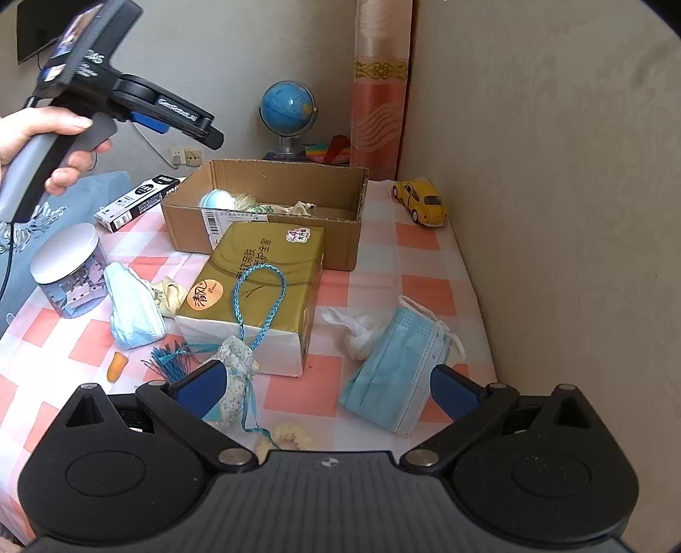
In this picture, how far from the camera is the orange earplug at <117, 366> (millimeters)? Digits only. 230
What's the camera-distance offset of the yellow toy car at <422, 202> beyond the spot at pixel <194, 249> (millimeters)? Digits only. 58
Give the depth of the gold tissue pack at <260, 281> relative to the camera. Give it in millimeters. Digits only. 238
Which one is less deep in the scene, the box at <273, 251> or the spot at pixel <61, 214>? box at <273, 251>
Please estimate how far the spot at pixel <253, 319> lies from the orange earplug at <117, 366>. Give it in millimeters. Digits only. 145
